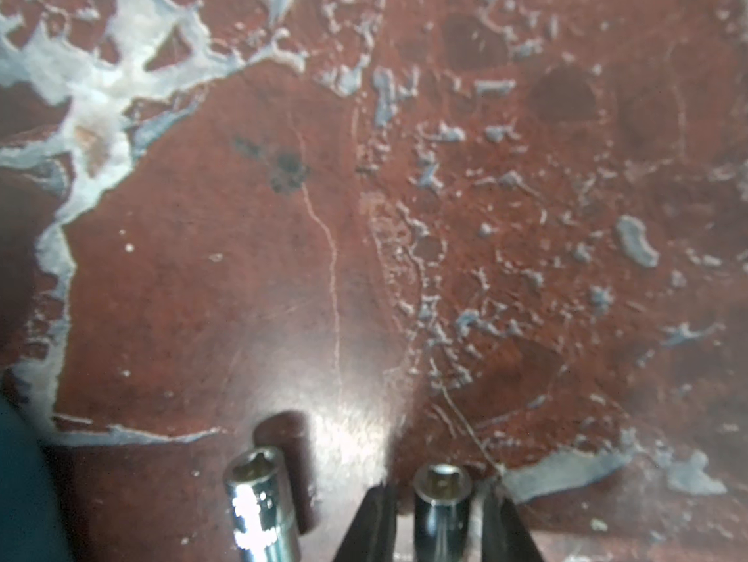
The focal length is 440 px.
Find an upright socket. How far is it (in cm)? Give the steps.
Position in the image: (442, 543)
Opposite edges: (413, 540), (467, 540)
Apparent span = 467 - 413 = 54 px
Actual span ≈ 1.1 cm
Depth = focal length · actual span / apparent span = 440 · 1.1 / 54 = 9.0 cm
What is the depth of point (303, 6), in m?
0.081
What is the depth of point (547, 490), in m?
0.095
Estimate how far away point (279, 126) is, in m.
0.087
